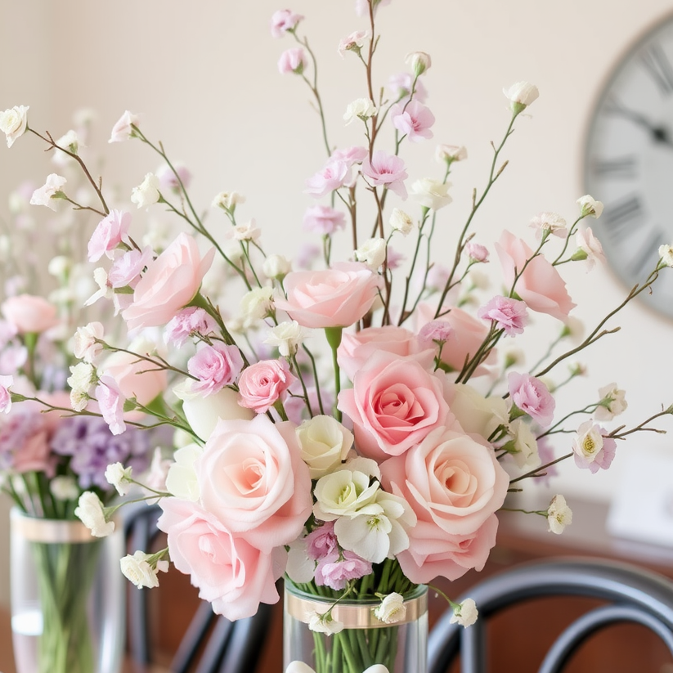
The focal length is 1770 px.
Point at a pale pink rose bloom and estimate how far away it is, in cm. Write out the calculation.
Location: (448, 502)
Opposite edges: (445, 577), (452, 419)
Span in the image = sqrt((452 - 445)^2 + (577 - 419)^2) = 158 px
True span ≈ 8.4 cm
Distance = focal length * true span / span in the image = 1770 * 8.4 / 158 = 94.1 cm
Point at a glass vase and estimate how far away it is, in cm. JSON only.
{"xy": [69, 664], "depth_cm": 122.4}
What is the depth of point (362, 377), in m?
0.946
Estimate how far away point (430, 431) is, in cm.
94.4
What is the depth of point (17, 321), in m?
1.188
